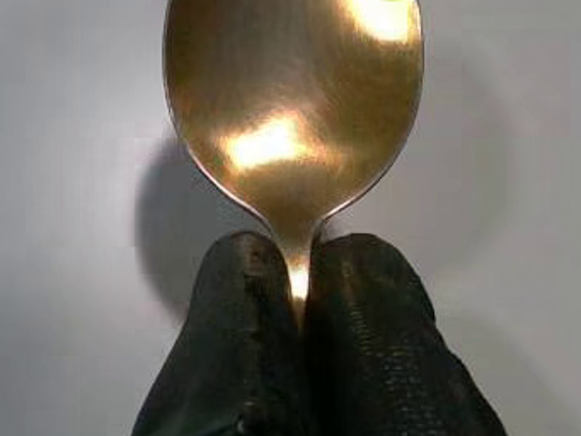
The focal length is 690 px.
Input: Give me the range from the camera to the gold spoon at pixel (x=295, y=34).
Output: roughly 115 mm
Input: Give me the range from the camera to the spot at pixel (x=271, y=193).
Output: roughly 111 mm
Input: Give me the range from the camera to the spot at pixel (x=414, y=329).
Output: roughly 73 mm
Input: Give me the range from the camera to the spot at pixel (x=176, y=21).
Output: roughly 107 mm
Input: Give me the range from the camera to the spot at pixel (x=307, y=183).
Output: roughly 112 mm
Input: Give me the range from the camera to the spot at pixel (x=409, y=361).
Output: roughly 69 mm
